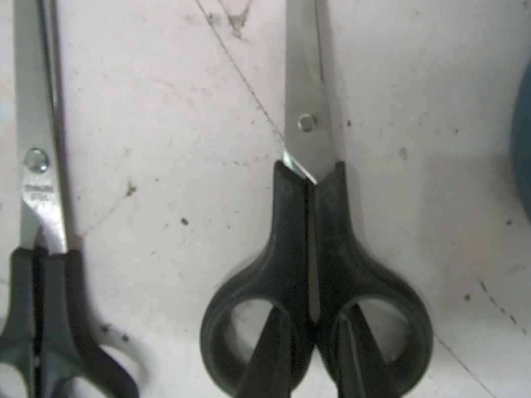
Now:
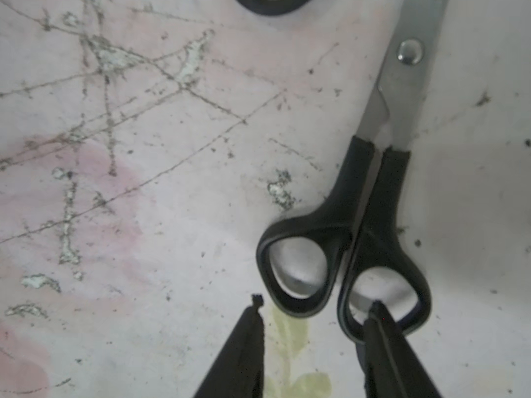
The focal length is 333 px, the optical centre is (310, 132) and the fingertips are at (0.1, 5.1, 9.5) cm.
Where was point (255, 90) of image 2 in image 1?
out of view
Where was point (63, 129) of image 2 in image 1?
out of view
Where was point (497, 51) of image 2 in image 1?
[125, 144]
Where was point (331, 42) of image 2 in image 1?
out of view
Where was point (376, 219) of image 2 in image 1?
[56, 328]
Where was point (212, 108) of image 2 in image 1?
out of view
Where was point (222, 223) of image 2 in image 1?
out of view
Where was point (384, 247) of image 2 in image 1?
[76, 356]
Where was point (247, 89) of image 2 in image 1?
out of view
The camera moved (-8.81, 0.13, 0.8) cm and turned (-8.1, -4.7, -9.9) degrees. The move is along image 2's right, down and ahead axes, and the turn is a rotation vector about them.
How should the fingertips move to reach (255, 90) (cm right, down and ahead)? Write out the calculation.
Same point in image 1: out of view, so can't triangulate
Depth ≈ 9.6 cm
Right of the camera = (x - centre x) · depth / focal length = (255 - 310) · 9.6 / 333 = -1.6 cm
Down from the camera = (y - centre y) · depth / focal length = (90 - 132) · 9.6 / 333 = -1.2 cm
From the fingertips = (right, down, depth) - fingertips = (-1.6, -1.2, 9.6) - (0.1, 5.1, 9.5) = (-1.7, -6.3, 0.1) cm
Between the fingers? no
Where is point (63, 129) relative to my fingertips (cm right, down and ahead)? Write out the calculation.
Same point in image 1: out of view, so can't triangulate
Depth ≈ 11.0 cm
Right of the camera = (x - centre x) · depth / focal length = (63 - 310) · 11.0 / 333 = -8.2 cm
Down from the camera = (y - centre y) · depth / focal length = (129 - 132) · 11.0 / 333 = -0.1 cm
From the fingertips = (right, down, depth) - fingertips = (-8.2, -0.1, 11.0) - (0.1, 5.1, 9.5) = (-8.3, -5.2, 1.5) cm
Between the fingers? no
